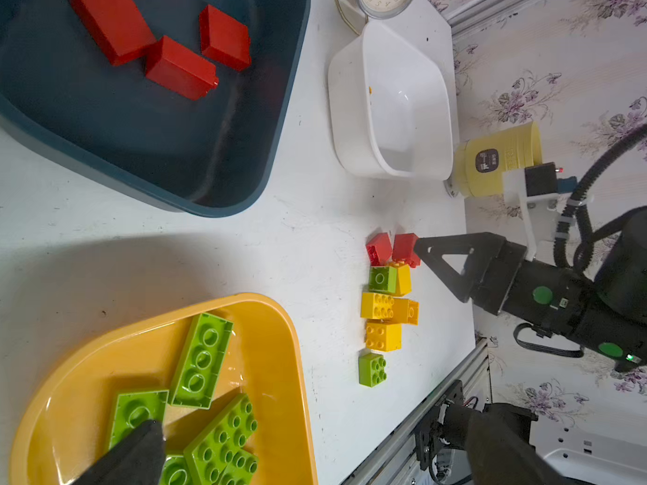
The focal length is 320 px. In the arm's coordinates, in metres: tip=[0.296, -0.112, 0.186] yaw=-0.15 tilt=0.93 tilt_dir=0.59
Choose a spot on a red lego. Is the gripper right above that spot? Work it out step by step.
Red lego: at (224, 33)
Spot straight below the gripper: (133, 355)
Error right in the picture ≈ 0.048 m
Error up in the picture ≈ 0.241 m
Picture right, in the arm's axes = (cos(yaw), sin(yaw)) = (cos(-0.15), sin(-0.15)) = (0.989, -0.149)
Picture up, in the arm's axes = (-sin(yaw), cos(yaw)) = (0.149, 0.989)
Move = error right * picture right + error up * picture up = 0.048 * (0.989, -0.149) + 0.241 * (0.149, 0.989) = (0.083, 0.231) m
Goal = tip + move = (0.296, -0.112) + (0.083, 0.231) = (0.379, 0.119) m
Distance to move = sqrt(0.083^2 + 0.231^2) = 0.245 m
Lined up (within 0.02 m)? 0.245 >= 0.02, so no
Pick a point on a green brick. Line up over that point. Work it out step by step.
Green brick: at (211, 450)
Spot straight below the gripper: (133, 355)
Error right in the picture ≈ 0.048 m
Error up in the picture ≈ -0.068 m
Picture right, in the arm's axes = (cos(yaw), sin(yaw)) = (cos(-0.15), sin(-0.15)) = (0.989, -0.149)
Picture up, in the arm's axes = (-sin(yaw), cos(yaw)) = (0.149, 0.989)
Move = error right * picture right + error up * picture up = 0.048 * (0.989, -0.149) + (-0.068) * (0.149, 0.989) = (0.037, -0.074) m
Goal = tip + move = (0.296, -0.112) + (0.037, -0.074) = (0.333, -0.186) m
Distance to move = sqrt(0.037^2 + (-0.074)^2) = 0.083 m
Lined up to begin with (within 0.02 m)? 0.083 >= 0.02, so no
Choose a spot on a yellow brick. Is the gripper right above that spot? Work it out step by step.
Yellow brick: at (383, 333)
Spot straight below the gripper: (133, 355)
Error right in the picture ≈ 0.287 m
Error up in the picture ≈ -0.011 m (measured parallel to the ground, though from here the point appears above the landing spot)
Picture right, in the arm's axes = (cos(yaw), sin(yaw)) = (cos(-0.15), sin(-0.15)) = (0.989, -0.149)
Picture up, in the arm's axes = (-sin(yaw), cos(yaw)) = (0.149, 0.989)
Move = error right * picture right + error up * picture up = 0.287 * (0.989, -0.149) + (-0.011) * (0.149, 0.989) = (0.282, -0.054) m
Goal = tip + move = (0.296, -0.112) + (0.282, -0.054) = (0.578, -0.166) m
Distance to move = sqrt(0.282^2 + (-0.054)^2) = 0.287 m
Lined up (within 0.02 m)? 0.287 >= 0.02, so no
